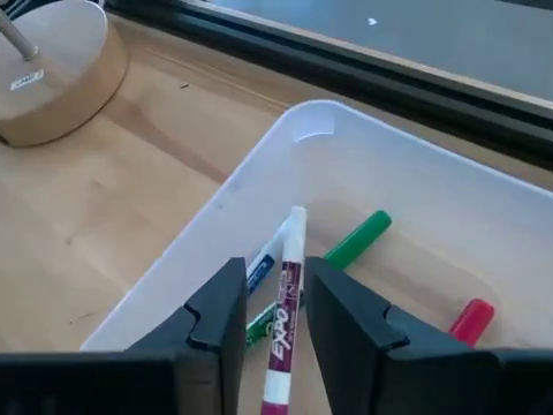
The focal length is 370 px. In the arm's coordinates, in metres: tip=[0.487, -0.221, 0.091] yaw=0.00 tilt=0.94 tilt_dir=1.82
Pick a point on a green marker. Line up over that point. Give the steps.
Green marker: pixel (345, 253)
Going straight down, the gripper lands at: (321, 333)
Offset right in the picture ≈ 0.017 m
Offset up in the picture ≈ 0.034 m
Picture right, in the arm's axes = (cos(yaw), sin(yaw)) = (cos(0.00), sin(0.00)) = (1.000, 0.000)
Picture up, in the arm's axes = (-sin(yaw), cos(yaw)) = (0.000, 1.000)
Move = offset right × picture right + offset up × picture up = 0.017 × (1.000, 0.000) + 0.034 × (0.000, 1.000) = (0.017, 0.034) m
Goal = tip + move = (0.487, -0.221) + (0.017, 0.034) = (0.504, -0.187) m
Distance to move = √(0.017² + 0.034²) = 0.038 m
Lined up already (within 0.02 m)? 0.038 ≥ 0.02, so no
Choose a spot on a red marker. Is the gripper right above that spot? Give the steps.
Red marker: pixel (470, 324)
Going straight down, the gripper lands at: (321, 333)
Offset right in the picture ≈ 0.065 m
Offset up in the picture ≈ -0.001 m
Picture right, in the arm's axes = (cos(yaw), sin(yaw)) = (cos(0.00), sin(0.00)) = (1.000, 0.000)
Picture up, in the arm's axes = (-sin(yaw), cos(yaw)) = (0.000, 1.000)
Move = offset right × picture right + offset up × picture up = 0.065 × (1.000, 0.000) + (-0.001) × (0.000, 1.000) = (0.065, -0.001) m
Goal = tip + move = (0.487, -0.221) + (0.065, -0.001) = (0.552, -0.222) m
Distance to move = √(0.065² + (-0.001)²) = 0.065 m
Lined up (within 0.02 m)? 0.065 ≥ 0.02, so no
